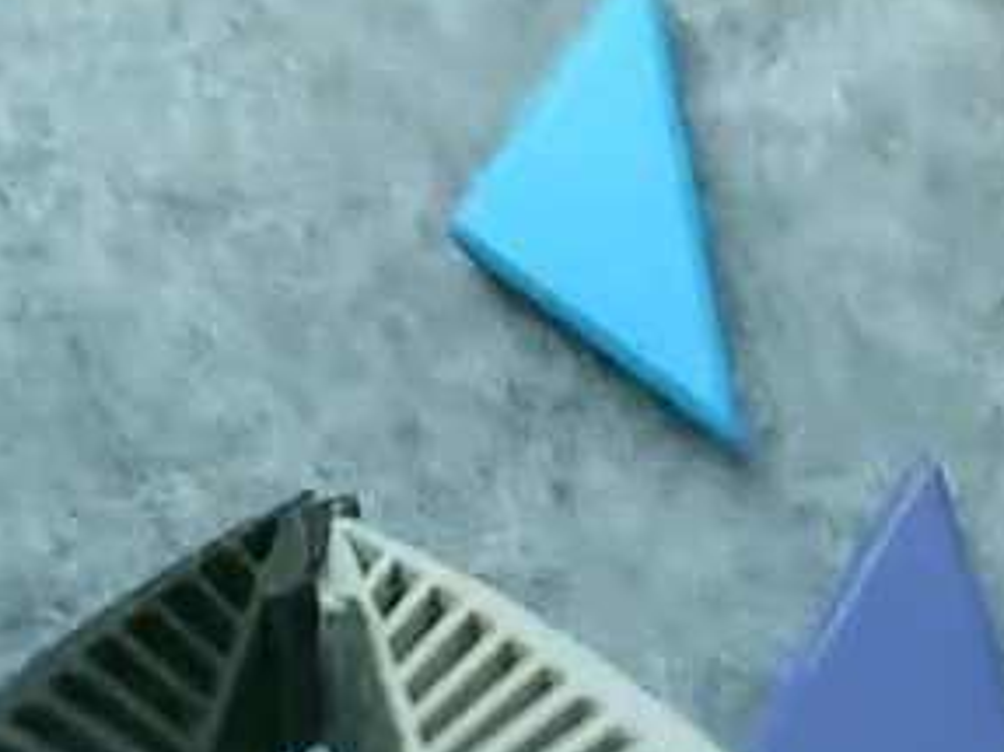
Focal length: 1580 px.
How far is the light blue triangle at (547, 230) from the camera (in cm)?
14.8
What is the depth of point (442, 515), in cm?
15.8
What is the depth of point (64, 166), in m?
0.17
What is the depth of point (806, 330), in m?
0.15
